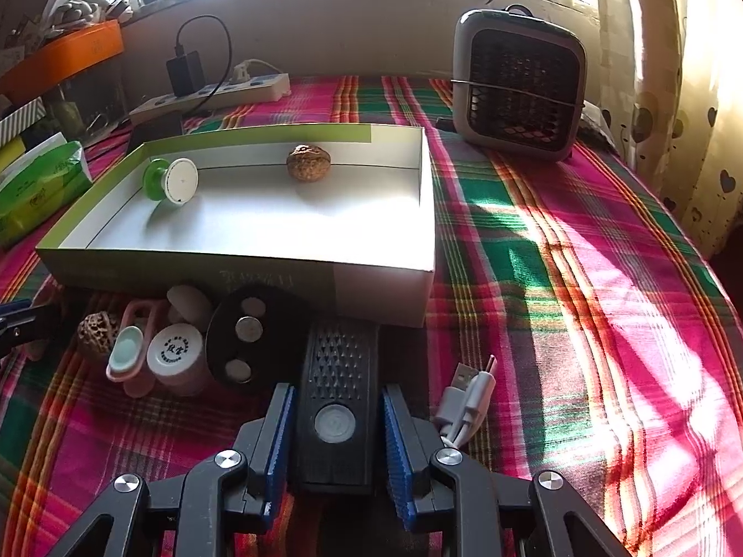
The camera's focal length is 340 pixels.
Query: Estimate the walnut's real width, not how big it looks in the image.
Result: 1.2 inches
Query: Of the small white jar and the walnut, which lies nearer to the camera?
Result: The small white jar
Query: what depth is the white open box at
Result: 5.4 inches
Query: Work out how far the green-white spool is from the camera's viewpoint.
Result: 8.3 inches
Query: Using depth, how far is the walnut near (309, 161) from the pink-and-teal case near (129, 352)?
Result: 6.4 inches
